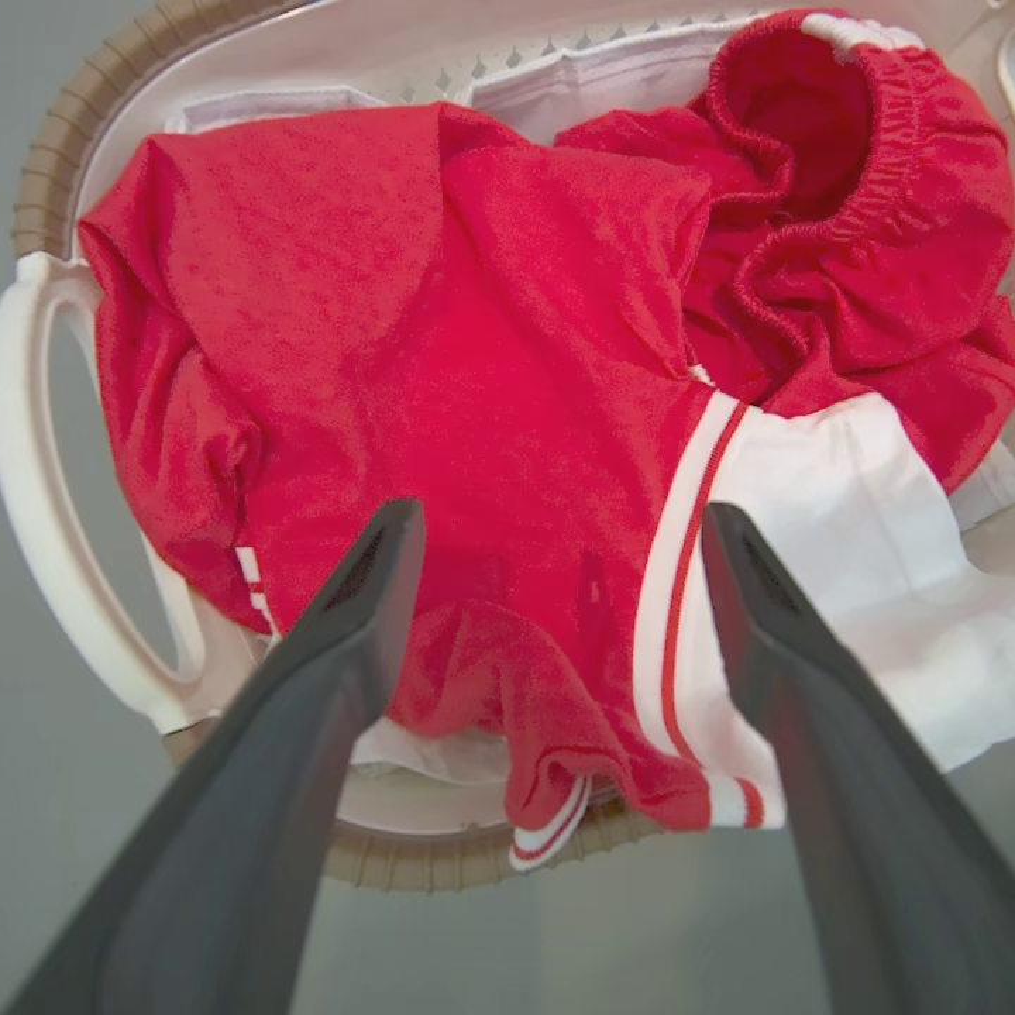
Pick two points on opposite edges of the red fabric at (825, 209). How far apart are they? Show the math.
Actual size ≈ 15.8 cm
Edges: (721, 50), (986, 453)
Apparent size = √((986 − 721)² + (453 − 50)²) = 482 px
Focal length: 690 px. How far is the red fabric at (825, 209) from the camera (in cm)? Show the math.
Distance = focal length × actual size / apparent size = 690 × 15.8 / 482 = 22.6 cm
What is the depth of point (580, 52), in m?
0.231
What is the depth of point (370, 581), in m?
0.090
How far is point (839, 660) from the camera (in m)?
0.077
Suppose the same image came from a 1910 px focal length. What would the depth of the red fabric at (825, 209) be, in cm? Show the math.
Distance = focal length × actual size / apparent size = 1910 × 15.8 / 482 = 62.6 cm
